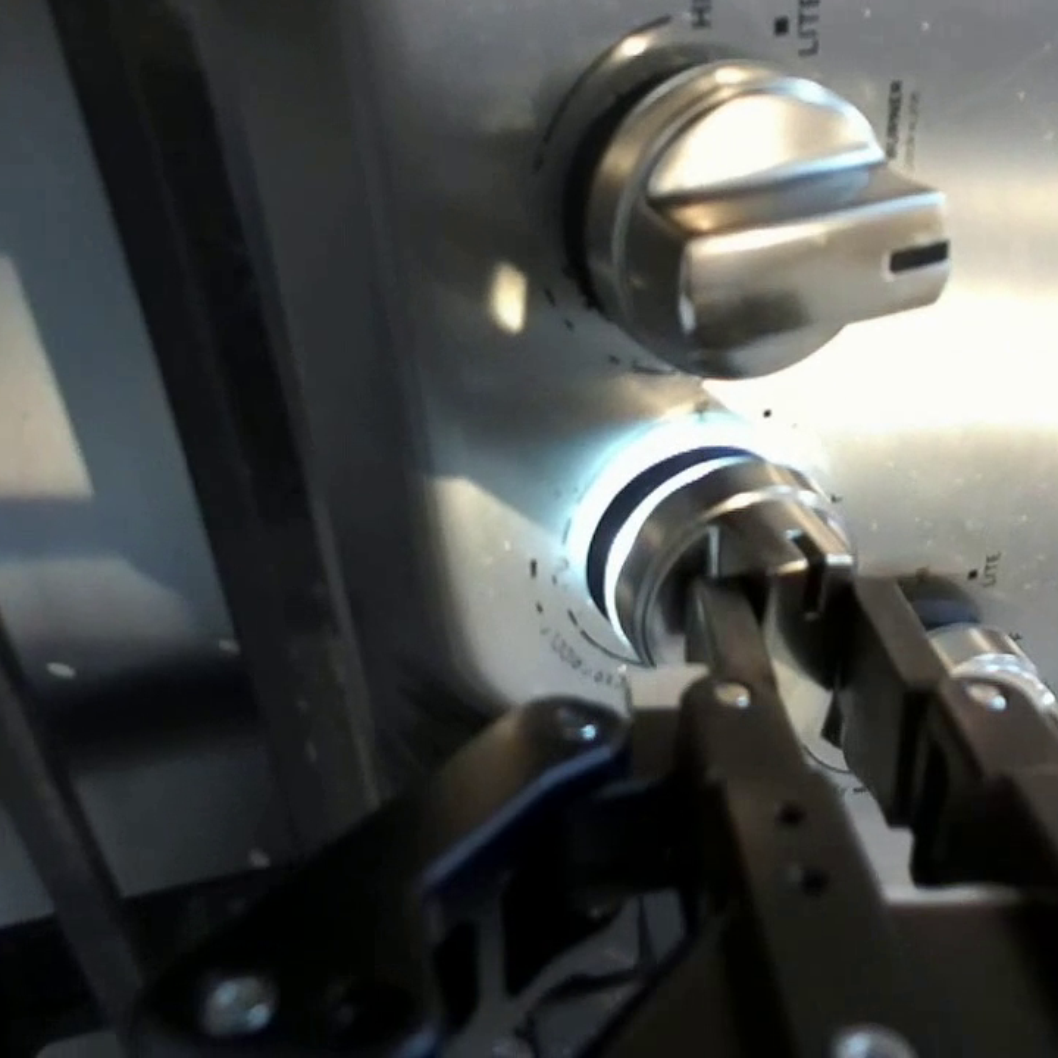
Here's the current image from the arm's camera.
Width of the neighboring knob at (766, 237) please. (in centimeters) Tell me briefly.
Approximately 4.3 centimeters.
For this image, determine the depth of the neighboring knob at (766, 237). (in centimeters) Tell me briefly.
Approximately 13.1 centimeters.
